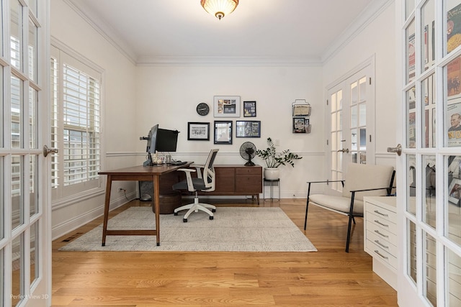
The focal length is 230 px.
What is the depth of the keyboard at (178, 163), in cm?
353.3
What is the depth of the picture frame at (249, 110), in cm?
459.0
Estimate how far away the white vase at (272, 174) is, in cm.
425.0
